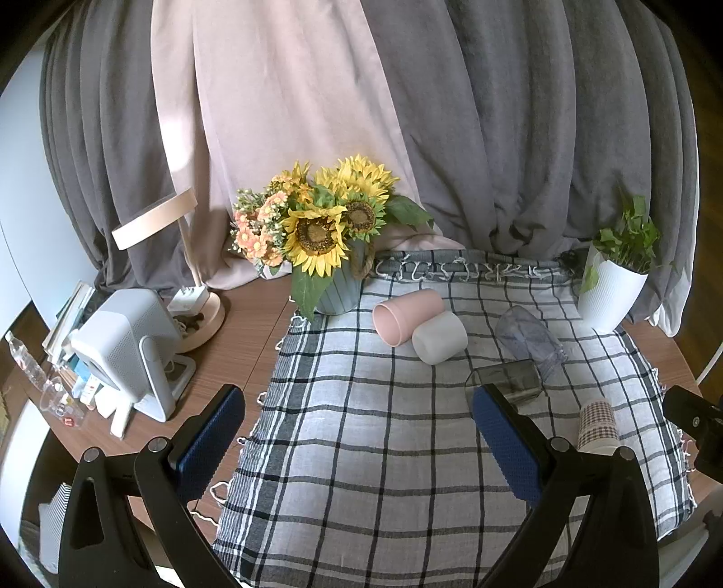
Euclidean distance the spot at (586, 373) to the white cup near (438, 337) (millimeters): 281
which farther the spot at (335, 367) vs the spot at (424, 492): spot at (335, 367)
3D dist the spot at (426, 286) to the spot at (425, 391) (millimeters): 245
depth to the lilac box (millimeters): Not in frame.
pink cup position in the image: (404, 314)
